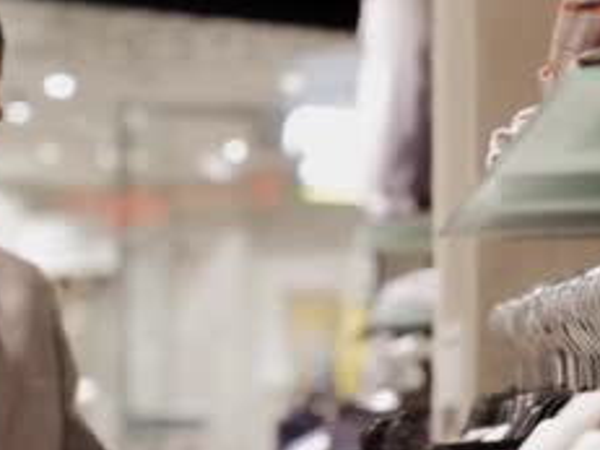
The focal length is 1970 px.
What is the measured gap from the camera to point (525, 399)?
1769 mm

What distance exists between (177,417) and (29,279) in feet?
18.4

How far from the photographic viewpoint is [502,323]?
2.27 metres

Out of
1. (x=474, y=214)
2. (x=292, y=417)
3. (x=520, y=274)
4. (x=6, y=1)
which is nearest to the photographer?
(x=474, y=214)

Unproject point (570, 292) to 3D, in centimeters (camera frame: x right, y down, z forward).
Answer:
(25, 6, 180)

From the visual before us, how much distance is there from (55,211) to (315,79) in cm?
183

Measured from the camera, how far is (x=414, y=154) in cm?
422

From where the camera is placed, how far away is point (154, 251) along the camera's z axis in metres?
7.95

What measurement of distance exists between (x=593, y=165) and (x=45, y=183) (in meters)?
5.71

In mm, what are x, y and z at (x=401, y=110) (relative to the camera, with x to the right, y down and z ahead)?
(218, -247, 4265)

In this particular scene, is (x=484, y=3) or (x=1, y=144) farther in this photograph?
(x=1, y=144)

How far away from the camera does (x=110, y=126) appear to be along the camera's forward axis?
24.5 ft

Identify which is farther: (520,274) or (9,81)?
(9,81)

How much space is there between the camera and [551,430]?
1236 mm

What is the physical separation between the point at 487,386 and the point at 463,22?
1.59 feet

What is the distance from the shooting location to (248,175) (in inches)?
318

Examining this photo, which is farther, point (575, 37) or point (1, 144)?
point (1, 144)

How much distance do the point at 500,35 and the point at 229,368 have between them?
5859 mm

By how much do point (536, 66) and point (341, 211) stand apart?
5.86 m

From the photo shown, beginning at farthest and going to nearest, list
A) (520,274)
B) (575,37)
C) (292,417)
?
(292,417), (520,274), (575,37)

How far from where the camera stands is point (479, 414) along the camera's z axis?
1.96 meters

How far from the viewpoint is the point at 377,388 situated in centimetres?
429

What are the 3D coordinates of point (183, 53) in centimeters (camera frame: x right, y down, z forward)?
(-43, -62, 719)
